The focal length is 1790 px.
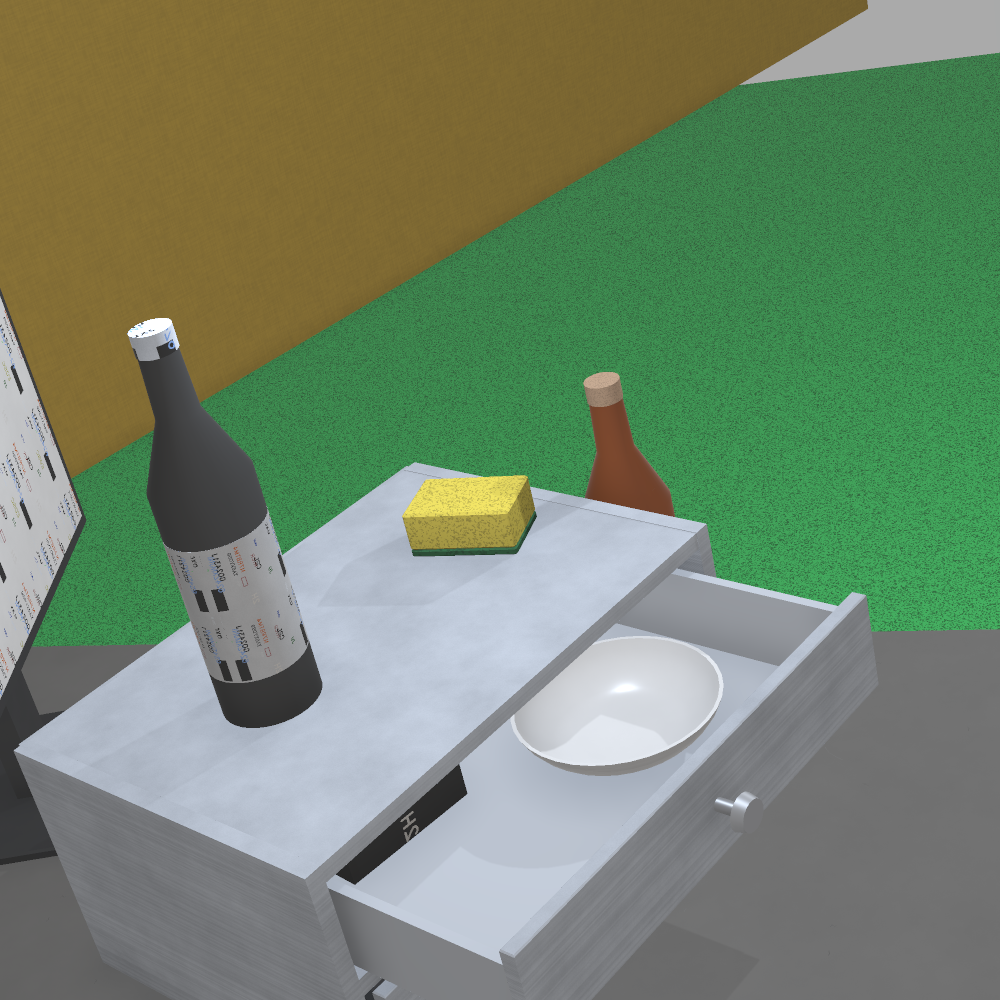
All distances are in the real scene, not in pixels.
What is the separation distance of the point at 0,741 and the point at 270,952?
499 millimetres

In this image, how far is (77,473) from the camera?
13.689 feet

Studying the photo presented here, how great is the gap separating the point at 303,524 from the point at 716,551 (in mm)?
916

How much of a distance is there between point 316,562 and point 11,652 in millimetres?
317

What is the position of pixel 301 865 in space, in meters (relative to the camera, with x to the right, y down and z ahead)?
(-0.126, 0.233, 1.142)

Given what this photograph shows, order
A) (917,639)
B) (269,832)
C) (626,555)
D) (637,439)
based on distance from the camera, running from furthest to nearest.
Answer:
(637,439)
(917,639)
(626,555)
(269,832)

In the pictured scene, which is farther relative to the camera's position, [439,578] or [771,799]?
[439,578]

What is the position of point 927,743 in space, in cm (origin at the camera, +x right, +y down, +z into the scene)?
(34.6, 19.7, 145.2)

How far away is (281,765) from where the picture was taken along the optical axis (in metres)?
1.244

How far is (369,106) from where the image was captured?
461.0cm

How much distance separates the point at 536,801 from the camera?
4.281 ft

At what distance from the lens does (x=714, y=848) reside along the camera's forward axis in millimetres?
1203

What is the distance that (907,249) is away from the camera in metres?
4.288

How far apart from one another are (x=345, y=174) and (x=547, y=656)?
11.359 feet

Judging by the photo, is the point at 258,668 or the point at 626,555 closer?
the point at 258,668

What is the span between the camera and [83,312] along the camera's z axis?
13.461 feet

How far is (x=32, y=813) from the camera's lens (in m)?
1.617
